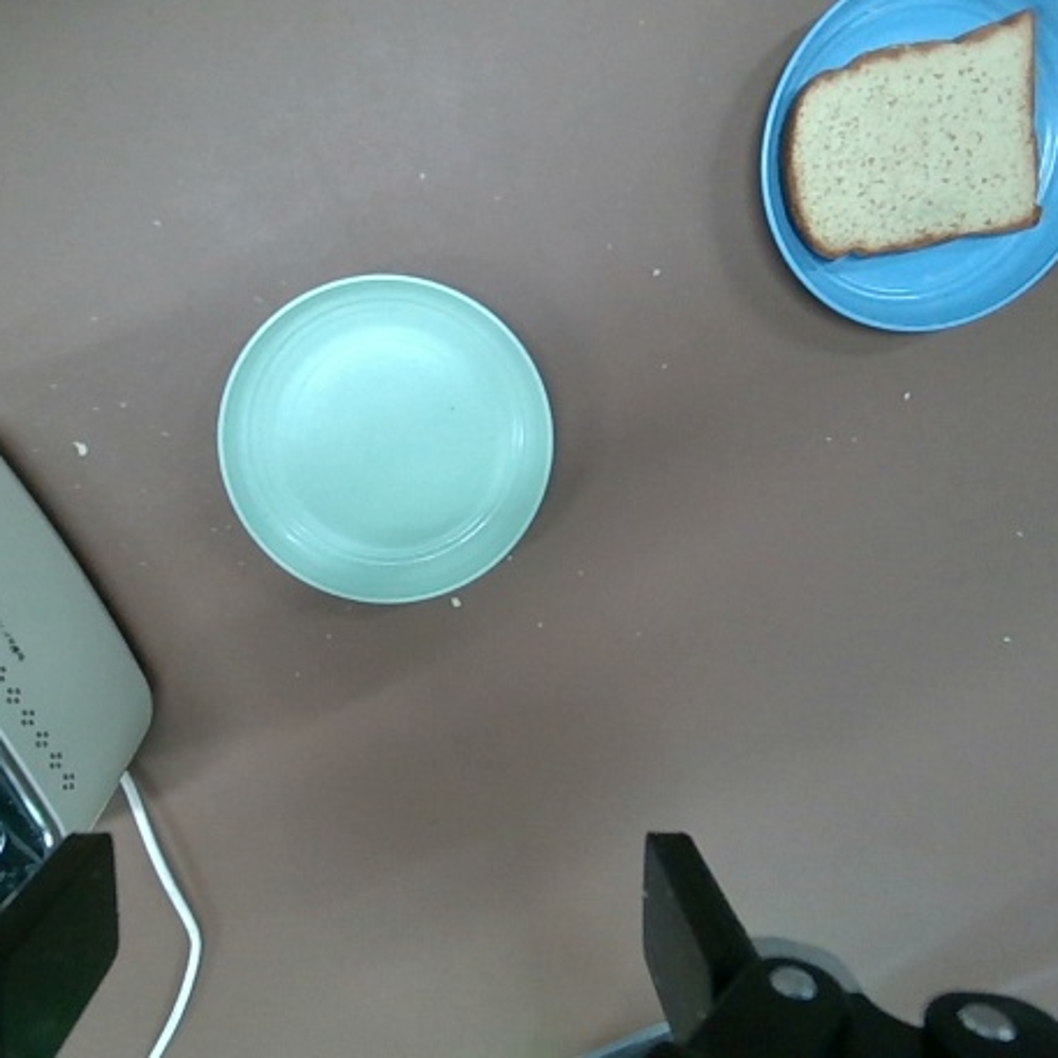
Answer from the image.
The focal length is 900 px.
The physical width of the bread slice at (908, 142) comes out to 14.0 centimeters.
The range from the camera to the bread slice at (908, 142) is 49.7 centimeters.
